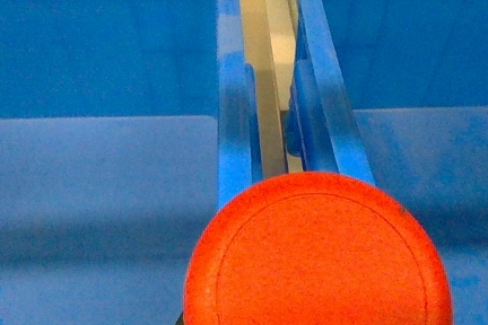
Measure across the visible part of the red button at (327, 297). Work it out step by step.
Actual size ~ 3.7 cm
Edges: (184, 297), (451, 297)
Size in the image = 451 - 184 = 267 px
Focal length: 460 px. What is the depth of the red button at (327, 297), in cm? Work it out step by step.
Distance from the camera = focal length * actual size / size in the image = 460 * 3.7 / 267 = 6.4 cm
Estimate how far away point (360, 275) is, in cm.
6.3
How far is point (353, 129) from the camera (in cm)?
22.4
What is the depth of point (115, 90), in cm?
41.3
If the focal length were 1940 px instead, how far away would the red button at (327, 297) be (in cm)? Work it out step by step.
Distance from the camera = focal length * actual size / size in the image = 1940 * 3.7 / 267 = 26.9 cm
